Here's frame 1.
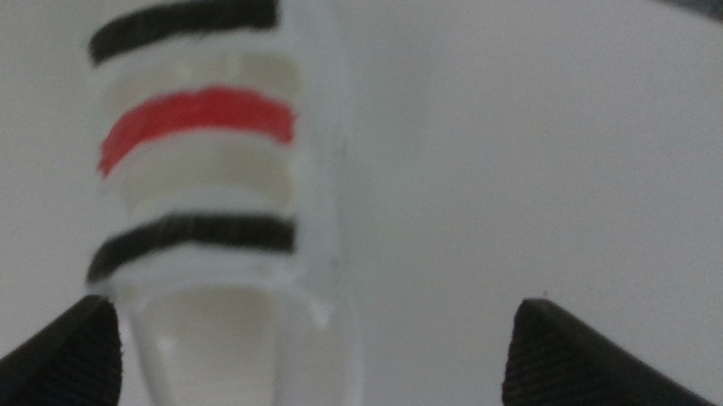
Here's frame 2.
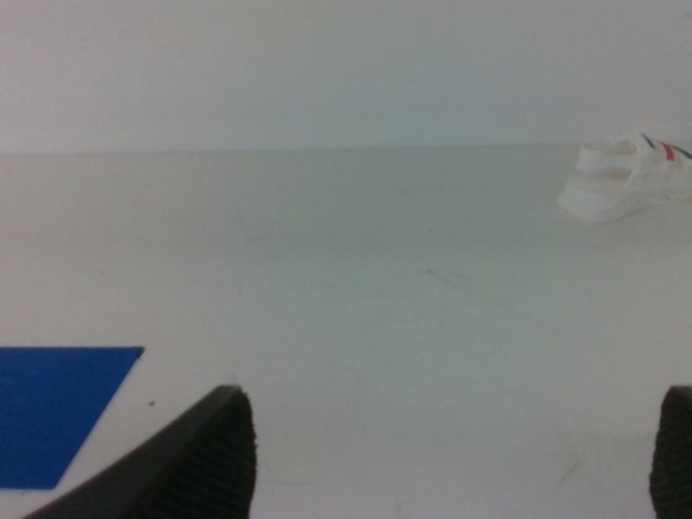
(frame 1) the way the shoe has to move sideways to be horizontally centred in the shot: right.
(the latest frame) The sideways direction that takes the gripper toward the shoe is right.
